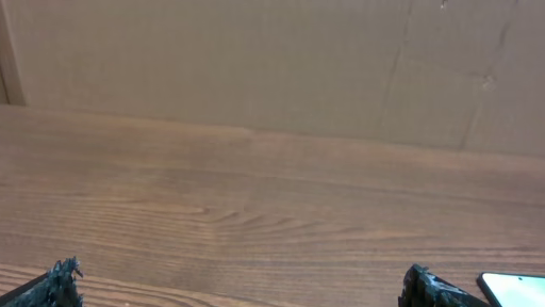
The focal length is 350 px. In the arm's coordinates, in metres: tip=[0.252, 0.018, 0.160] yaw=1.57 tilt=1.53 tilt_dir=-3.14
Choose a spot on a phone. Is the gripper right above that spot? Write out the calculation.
Phone: pixel (535, 299)
Going straight down, the gripper lands: below the picture
Offset right in the picture ≈ 0.269 m
Offset up in the picture ≈ 0.143 m
Picture right, in the arm's axes = (cos(yaw), sin(yaw)) = (cos(1.57), sin(1.57)) = (0.001, 1.000)
Picture up, in the arm's axes = (-sin(yaw), cos(yaw)) = (-1.000, 0.001)
Move = offset right * picture right + offset up * picture up = 0.269 * (0.001, 1.000) + 0.143 * (-1.000, 0.001) = (-0.143, 0.269) m
Target = tip + move = (0.252, 0.018) + (-0.143, 0.269) = (0.109, 0.287) m
Distance to move = sqrt((-0.143)^2 + 0.269^2) = 0.305 m
Lined up (within 0.02 m)? 0.305 >= 0.02, so no
